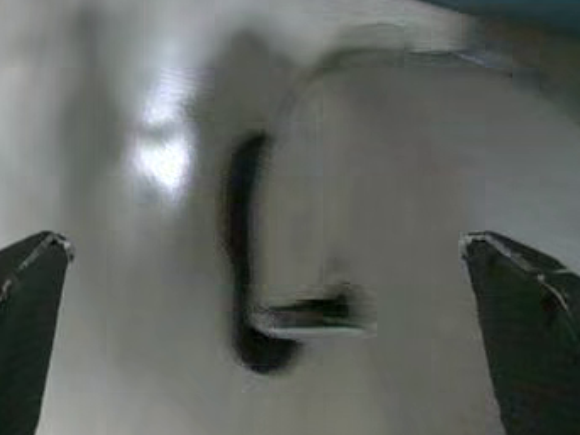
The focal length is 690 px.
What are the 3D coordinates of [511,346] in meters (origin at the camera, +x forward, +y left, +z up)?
(0.104, -0.031, -0.018)

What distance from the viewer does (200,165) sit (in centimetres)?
56.3

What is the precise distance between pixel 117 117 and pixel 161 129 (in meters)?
0.037

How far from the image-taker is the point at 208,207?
56.7 centimetres

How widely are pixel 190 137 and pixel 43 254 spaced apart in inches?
18.36

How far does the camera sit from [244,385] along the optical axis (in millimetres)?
595

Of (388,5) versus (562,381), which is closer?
(562,381)

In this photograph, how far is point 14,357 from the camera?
84 mm

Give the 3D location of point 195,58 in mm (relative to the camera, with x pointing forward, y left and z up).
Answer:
(553, 78, 131)

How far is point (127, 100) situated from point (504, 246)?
47.9 centimetres

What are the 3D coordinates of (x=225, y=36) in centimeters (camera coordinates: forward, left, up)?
(55.5, 5.3, 14.9)

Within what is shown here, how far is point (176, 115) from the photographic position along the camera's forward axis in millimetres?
555

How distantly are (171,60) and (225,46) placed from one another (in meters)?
0.046

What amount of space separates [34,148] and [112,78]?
84 millimetres

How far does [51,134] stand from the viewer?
53.8 centimetres

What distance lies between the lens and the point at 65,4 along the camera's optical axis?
20.65 inches

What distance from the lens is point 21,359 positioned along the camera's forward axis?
0.086 meters

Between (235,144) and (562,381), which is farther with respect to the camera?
(235,144)

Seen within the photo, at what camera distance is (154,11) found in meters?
0.541
